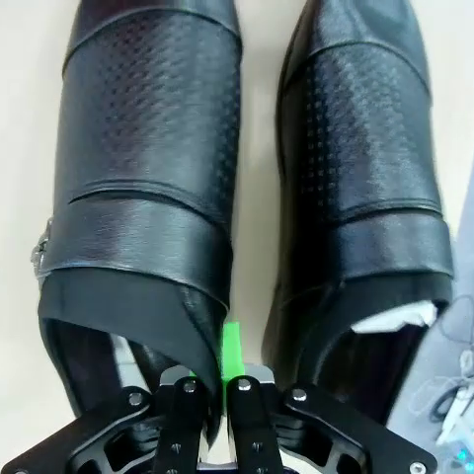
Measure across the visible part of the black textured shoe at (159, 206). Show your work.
Physical size ≈ 6.2 cm
Edge pixels: (54, 201), (231, 211)
Size in pixels = sqrt((231 - 54)^2 + (211 - 201)^2) = 177 px
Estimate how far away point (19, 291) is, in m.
0.204
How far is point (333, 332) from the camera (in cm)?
12.7
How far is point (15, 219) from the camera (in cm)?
18.8
